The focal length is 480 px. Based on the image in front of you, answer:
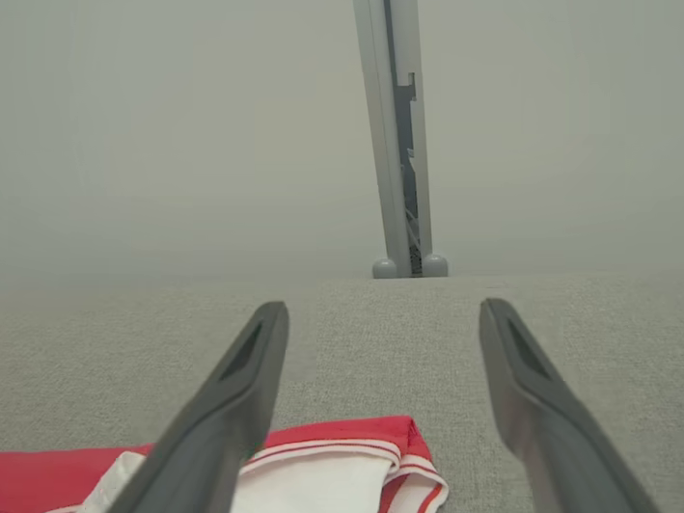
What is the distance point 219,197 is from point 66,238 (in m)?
0.283

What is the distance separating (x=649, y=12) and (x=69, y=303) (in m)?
0.710

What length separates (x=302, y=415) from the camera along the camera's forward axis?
0.277 metres

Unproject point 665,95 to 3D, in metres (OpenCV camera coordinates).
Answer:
(0.399, -0.200, 0.560)

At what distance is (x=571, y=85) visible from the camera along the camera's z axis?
1.899ft

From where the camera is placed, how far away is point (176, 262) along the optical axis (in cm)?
79.0

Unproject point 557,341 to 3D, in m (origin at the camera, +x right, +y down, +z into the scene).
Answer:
(0.144, 0.057, 0.307)

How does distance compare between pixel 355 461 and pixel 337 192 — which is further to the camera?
pixel 337 192

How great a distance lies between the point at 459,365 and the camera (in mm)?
298

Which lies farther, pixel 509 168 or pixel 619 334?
pixel 509 168

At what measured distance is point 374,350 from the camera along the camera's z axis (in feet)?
1.068

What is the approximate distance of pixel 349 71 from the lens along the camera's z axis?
628 millimetres

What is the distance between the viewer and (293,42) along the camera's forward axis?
625mm

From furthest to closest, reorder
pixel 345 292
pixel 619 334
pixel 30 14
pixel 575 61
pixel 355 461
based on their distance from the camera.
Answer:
1. pixel 30 14
2. pixel 575 61
3. pixel 345 292
4. pixel 619 334
5. pixel 355 461

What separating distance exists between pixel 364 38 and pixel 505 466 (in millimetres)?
544

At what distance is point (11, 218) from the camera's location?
80.3 cm

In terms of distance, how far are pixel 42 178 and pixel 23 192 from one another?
46 millimetres

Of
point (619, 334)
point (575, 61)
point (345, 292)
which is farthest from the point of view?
point (575, 61)

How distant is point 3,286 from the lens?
34.05 inches

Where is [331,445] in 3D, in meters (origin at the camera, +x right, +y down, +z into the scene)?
(-0.005, 0.090, 0.224)

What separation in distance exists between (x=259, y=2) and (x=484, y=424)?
1.897 ft

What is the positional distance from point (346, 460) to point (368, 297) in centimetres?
19.1

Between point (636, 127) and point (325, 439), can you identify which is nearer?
point (325, 439)
